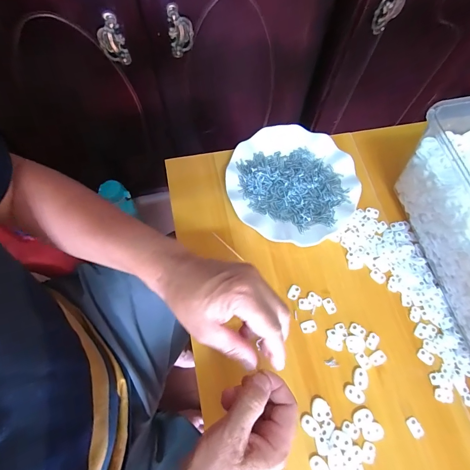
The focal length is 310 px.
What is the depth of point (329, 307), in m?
0.40
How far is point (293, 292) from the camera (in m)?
0.40
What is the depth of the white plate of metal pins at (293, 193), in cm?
44.9
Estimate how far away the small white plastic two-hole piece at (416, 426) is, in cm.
35.0
